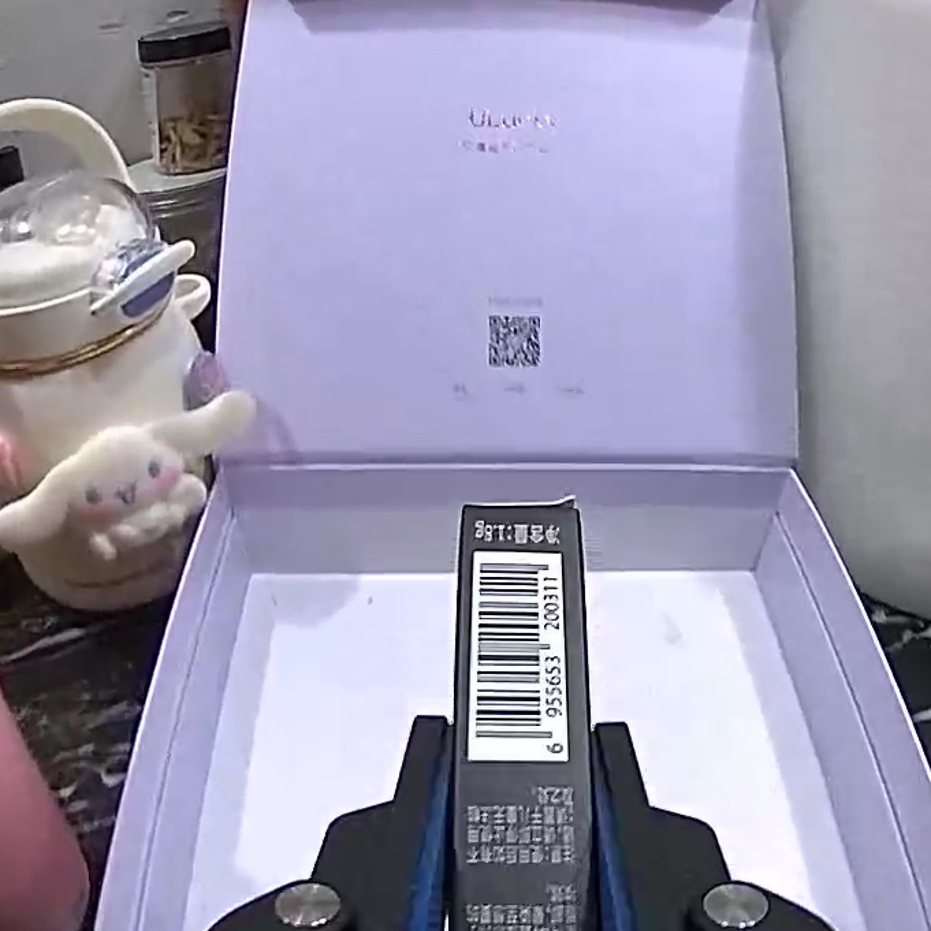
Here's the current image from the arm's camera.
If you extend the line from the white teapot toy at pixel (63, 308) through the barcode at pixel (518, 666) beyond the barcode at pixel (518, 666), does it keep heading right or left horizontally? -> Right.
Which statement about distance from the camera is true: the barcode at pixel (518, 666) is nearer or the white teapot toy at pixel (63, 308) is nearer? -> The barcode is nearer.
Which would a lidar pulse from the camera bounce back from later: the barcode at pixel (518, 666) or the white teapot toy at pixel (63, 308)? -> The white teapot toy.
If the camera image were flipped horizontally, on which side of the white teapot toy at pixel (63, 308) would the barcode at pixel (518, 666) appear, left or right? -> Left.
